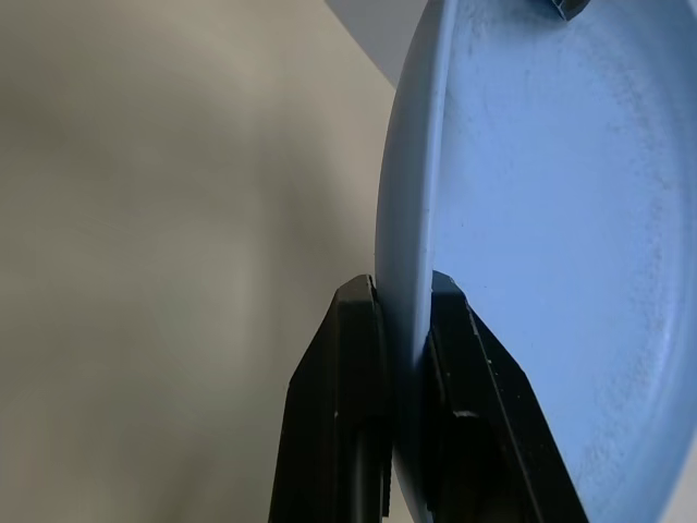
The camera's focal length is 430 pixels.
**Is pixel 436,68 less than 4 centimeters away from where the picture was taken?
Options: No | Yes**
No

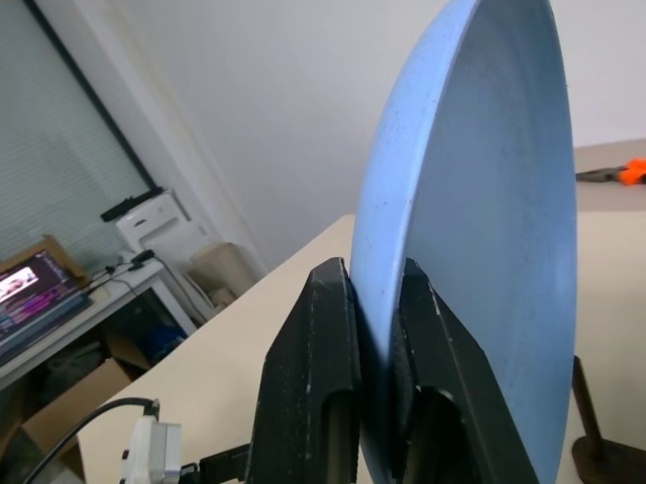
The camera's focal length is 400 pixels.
**Is pixel 547,222 less than 30 centimeters away from where the picture was taken?
Options: No | Yes**
Yes

